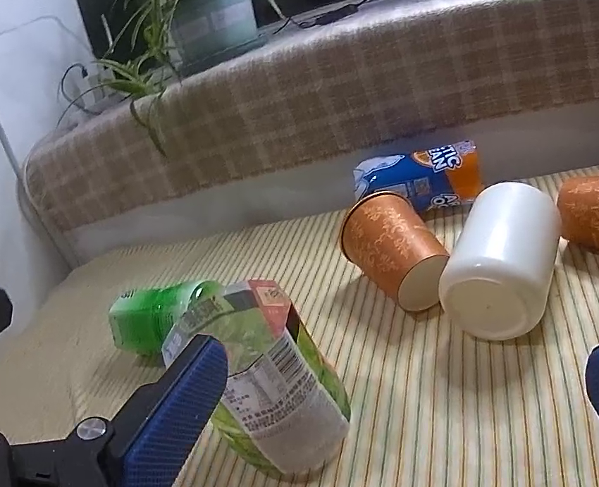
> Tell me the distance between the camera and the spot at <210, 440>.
around 29.1 cm
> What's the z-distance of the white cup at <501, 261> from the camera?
around 23.7 cm
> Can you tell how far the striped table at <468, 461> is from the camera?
around 21.0 cm
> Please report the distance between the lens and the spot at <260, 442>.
around 22.3 cm
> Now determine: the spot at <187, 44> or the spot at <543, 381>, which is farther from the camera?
the spot at <187, 44>
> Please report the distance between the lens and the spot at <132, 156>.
around 55.8 cm
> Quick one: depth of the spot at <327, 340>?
around 33.8 cm
